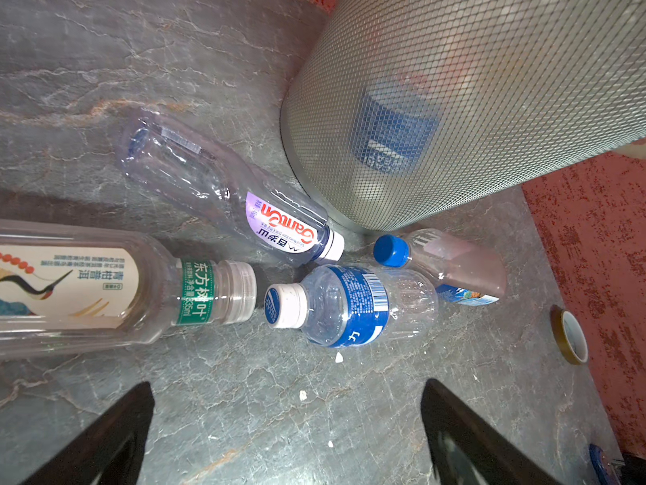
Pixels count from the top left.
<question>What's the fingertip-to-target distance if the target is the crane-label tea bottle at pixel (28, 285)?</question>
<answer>11.8 centimetres</answer>
